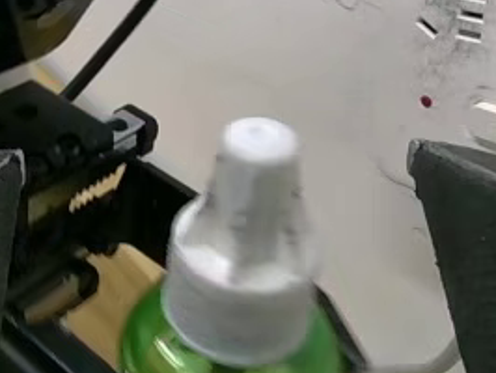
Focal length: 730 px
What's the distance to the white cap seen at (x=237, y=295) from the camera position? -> It's roughly 0.123 m from the lens.
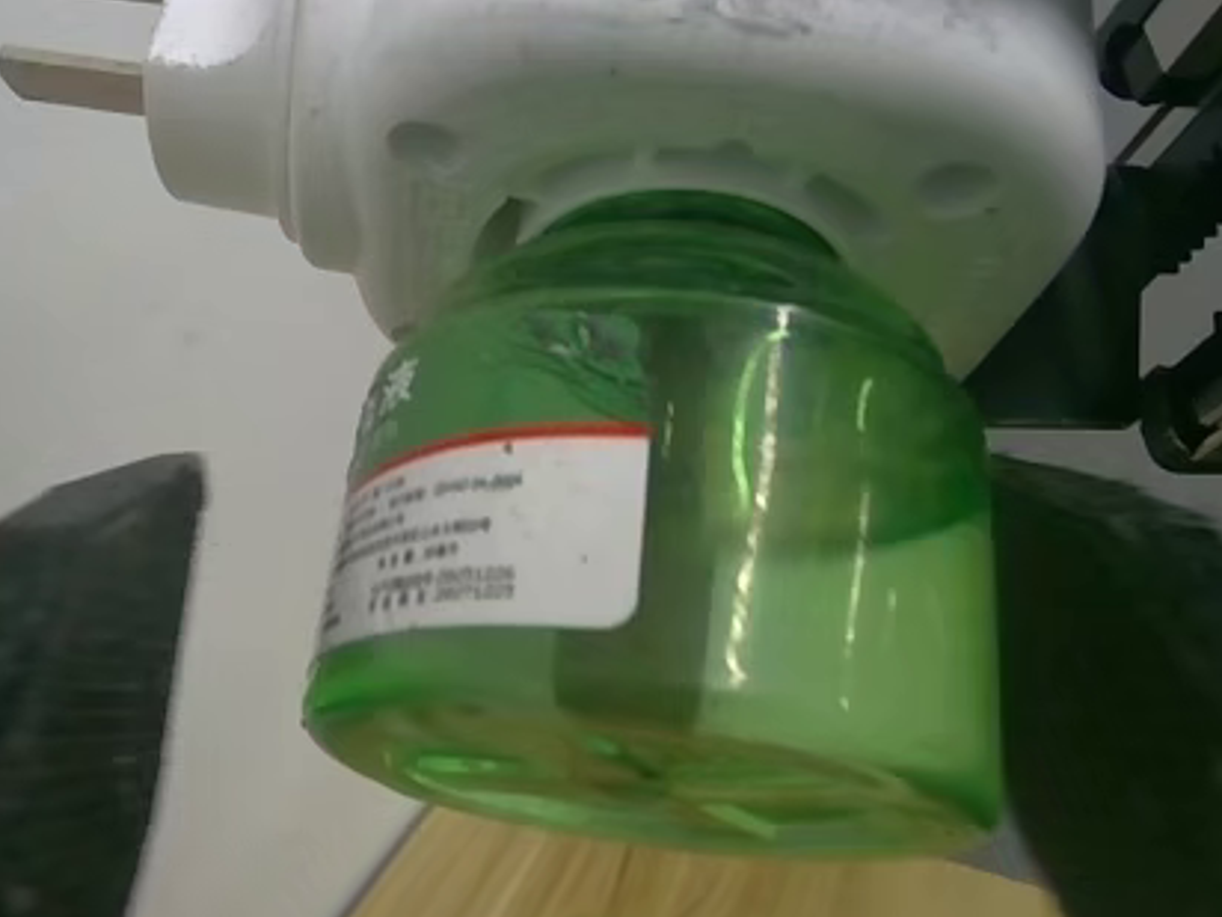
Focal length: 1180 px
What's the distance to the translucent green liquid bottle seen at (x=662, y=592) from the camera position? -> It's roughly 0.068 m from the lens.
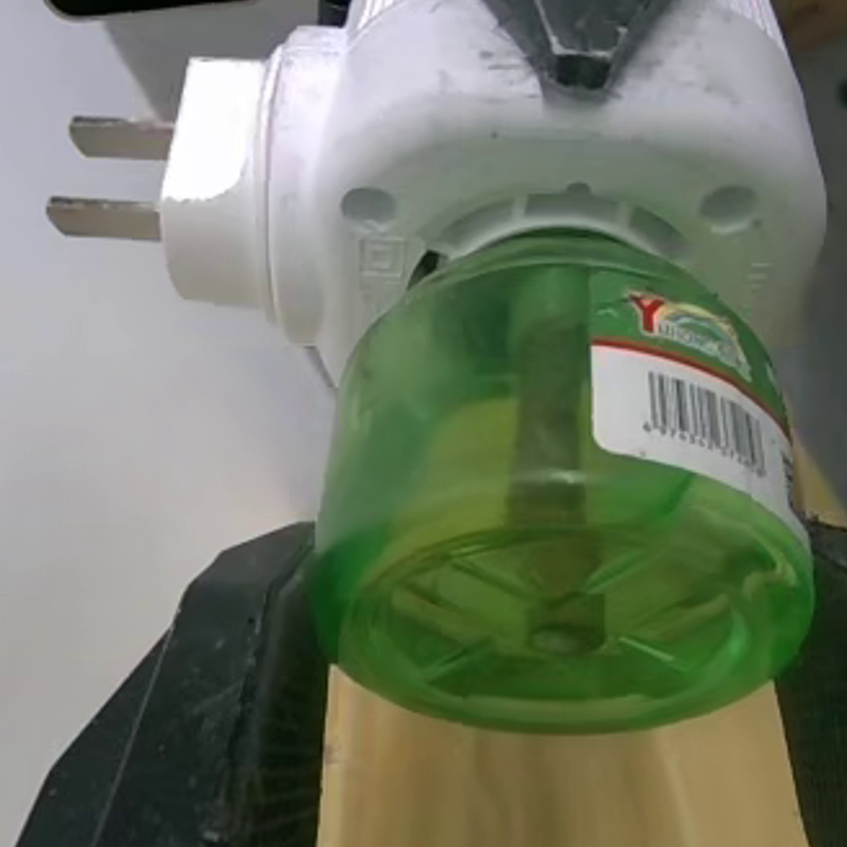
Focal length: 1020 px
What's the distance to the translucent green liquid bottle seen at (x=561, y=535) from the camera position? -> It's roughly 0.073 m from the lens.
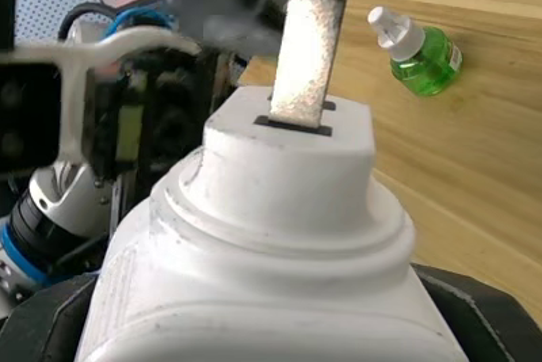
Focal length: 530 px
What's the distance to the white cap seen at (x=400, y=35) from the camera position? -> It's roughly 0.371 m from the lens.
